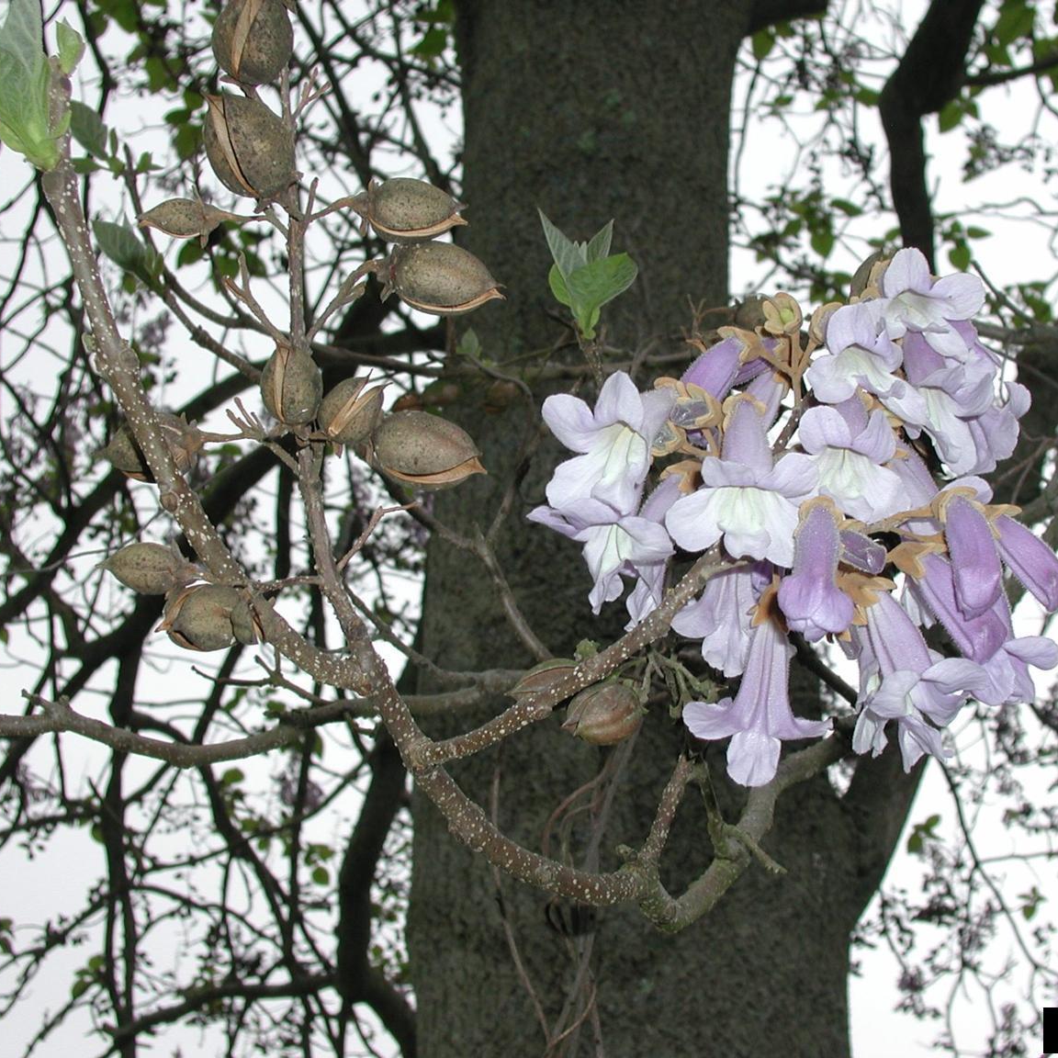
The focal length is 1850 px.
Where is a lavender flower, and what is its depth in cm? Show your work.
Location: (755, 711)
Endpoints: (737, 782), (779, 626)
Span in the image = sqrt((779 - 737)**2 + (782 - 626)**2) = 162 px
Physical span ~ 5.5 cm
Distance = focal length * physical span / span in the image = 1850 * 5.5 / 162 = 62.8 cm
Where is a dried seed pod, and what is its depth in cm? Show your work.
Location: (423, 450)
Endpoints: (371, 439), (484, 467)
Span in the image = sqrt((484 - 371)**2 + (467 - 439)**2) = 116 px
Physical span ~ 3.7 cm
Distance = focal length * physical span / span in the image = 1850 * 3.7 / 116 = 59.0 cm
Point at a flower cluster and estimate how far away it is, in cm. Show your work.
Location: (821, 512)
Endpoints: (551, 398), (1054, 647)
Span in the image = sqrt((1054 - 551)**2 + (647 - 398)**2) = 561 px
Physical span ~ 18.2 cm
Distance = focal length * physical span / span in the image = 1850 * 18.2 / 561 = 60.0 cm
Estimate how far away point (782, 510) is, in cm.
56.1
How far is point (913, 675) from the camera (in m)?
0.593
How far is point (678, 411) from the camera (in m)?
0.597
